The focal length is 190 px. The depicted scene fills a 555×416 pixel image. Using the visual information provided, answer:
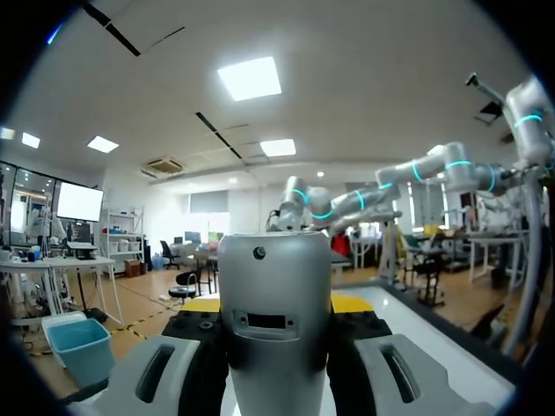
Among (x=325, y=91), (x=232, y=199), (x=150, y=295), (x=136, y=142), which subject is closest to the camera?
(x=325, y=91)

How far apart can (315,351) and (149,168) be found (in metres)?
4.868

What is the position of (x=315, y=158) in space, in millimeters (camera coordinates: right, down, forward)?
(846, -1113, 4043)

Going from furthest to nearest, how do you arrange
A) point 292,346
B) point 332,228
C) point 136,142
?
point 136,142 > point 332,228 > point 292,346

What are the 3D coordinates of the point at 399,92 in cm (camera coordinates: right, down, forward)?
(153.8, -149.1, 165.1)

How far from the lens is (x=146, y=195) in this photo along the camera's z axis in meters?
4.449

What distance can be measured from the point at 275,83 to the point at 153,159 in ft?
10.213

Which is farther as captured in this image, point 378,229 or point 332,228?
point 378,229

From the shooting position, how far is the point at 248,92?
185.3 cm

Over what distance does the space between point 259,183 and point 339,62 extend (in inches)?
161.42

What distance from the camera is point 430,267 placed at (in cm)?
174.1

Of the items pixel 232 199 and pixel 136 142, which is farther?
pixel 232 199

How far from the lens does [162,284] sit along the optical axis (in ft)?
9.679

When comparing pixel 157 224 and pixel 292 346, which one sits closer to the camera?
pixel 292 346

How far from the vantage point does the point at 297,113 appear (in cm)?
241.1

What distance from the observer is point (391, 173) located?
73.5 centimetres

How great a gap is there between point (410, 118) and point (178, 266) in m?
6.485

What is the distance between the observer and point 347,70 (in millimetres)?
1504

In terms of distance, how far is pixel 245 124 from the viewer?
8.657 ft

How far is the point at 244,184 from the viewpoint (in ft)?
17.208

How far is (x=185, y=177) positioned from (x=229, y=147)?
1.896 meters

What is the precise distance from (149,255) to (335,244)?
16.232 ft

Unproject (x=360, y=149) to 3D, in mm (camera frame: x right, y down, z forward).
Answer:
(1682, -1221, 3423)
